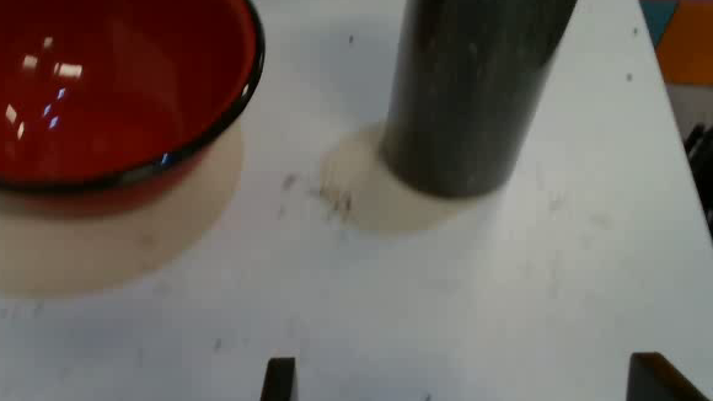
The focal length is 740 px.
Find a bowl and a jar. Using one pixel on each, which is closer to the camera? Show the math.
Bowl: at (73, 65), depth ≈ 37.5 cm
Jar: at (476, 65), depth ≈ 28.3 cm
Compare the depths: 28.3 < 37.5
Closer to the camera: jar
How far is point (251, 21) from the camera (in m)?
0.323
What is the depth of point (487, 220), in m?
0.342
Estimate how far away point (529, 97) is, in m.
0.303
